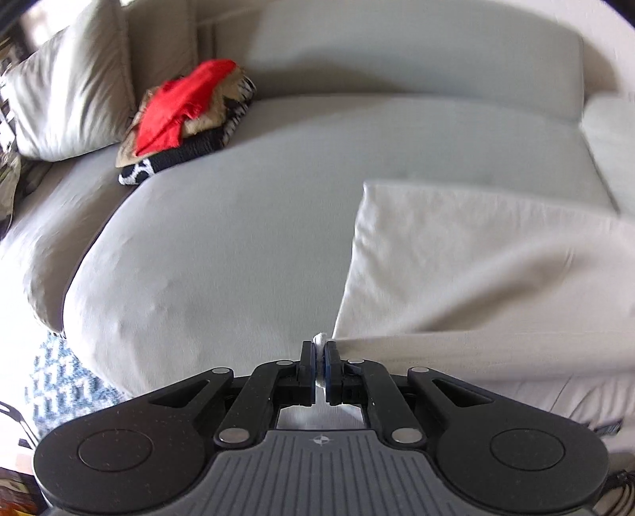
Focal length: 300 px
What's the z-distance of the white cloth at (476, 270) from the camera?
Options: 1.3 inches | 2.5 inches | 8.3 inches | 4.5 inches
8.3 inches
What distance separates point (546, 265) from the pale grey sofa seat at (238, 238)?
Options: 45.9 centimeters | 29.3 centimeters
29.3 centimeters
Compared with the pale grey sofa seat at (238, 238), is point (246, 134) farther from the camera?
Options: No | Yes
Yes
